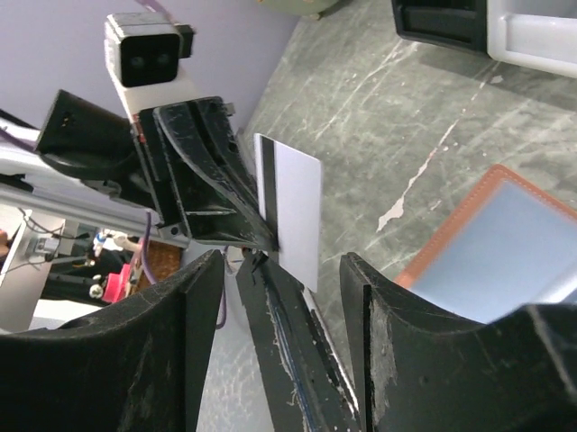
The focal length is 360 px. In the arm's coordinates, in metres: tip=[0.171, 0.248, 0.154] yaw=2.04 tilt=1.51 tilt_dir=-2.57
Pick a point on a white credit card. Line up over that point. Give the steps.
White credit card: pixel (289, 175)
Spot straight below the gripper: (459, 304)
Error right in the image ≈ -0.008 m
Error up in the image ≈ 0.050 m
Image right, in the arm's axes = (cos(yaw), sin(yaw)) = (cos(2.04), sin(2.04)) = (-0.452, 0.892)
Image up, in the arm's axes = (-sin(yaw), cos(yaw)) = (-0.892, -0.452)
Move = error right × image right + error up × image up = -0.008 × (-0.452, 0.892) + 0.050 × (-0.892, -0.452) = (-0.041, -0.030) m
Goal = tip + move = (0.171, 0.248) + (-0.041, -0.030) = (0.130, 0.218) m
Distance to move = √((-0.041)² + (-0.030)²) = 0.051 m
Lined up before moving (within 0.02 m)? 0.051 ≥ 0.02, so no
